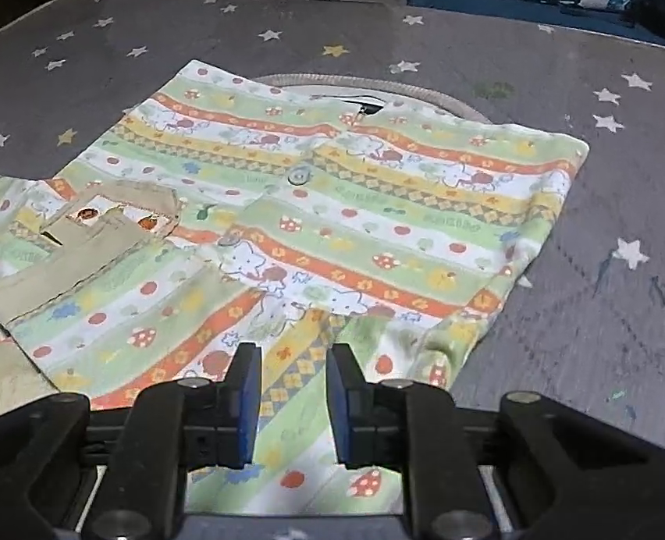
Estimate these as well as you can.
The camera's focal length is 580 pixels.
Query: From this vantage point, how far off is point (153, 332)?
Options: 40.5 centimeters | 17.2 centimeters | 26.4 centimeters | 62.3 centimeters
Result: 26.4 centimeters
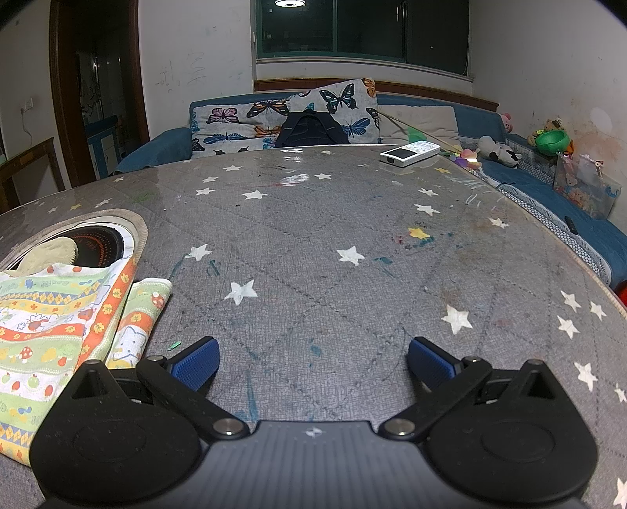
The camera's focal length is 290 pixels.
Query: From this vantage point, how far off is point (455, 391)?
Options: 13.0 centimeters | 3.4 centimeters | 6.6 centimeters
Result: 6.6 centimeters
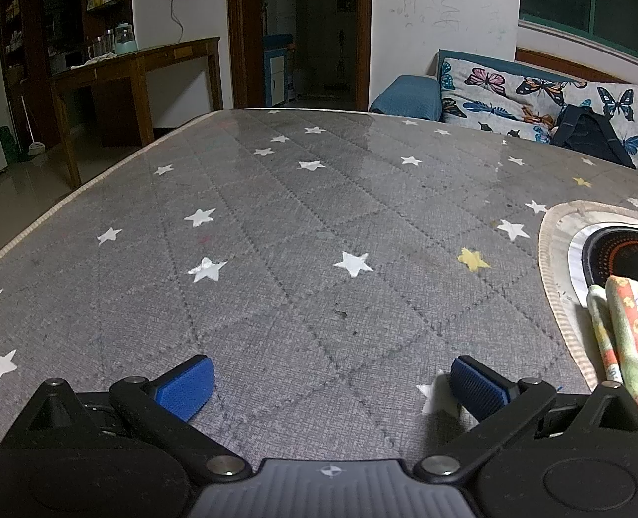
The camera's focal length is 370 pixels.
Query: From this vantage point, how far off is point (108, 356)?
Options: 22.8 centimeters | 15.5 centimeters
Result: 15.5 centimeters
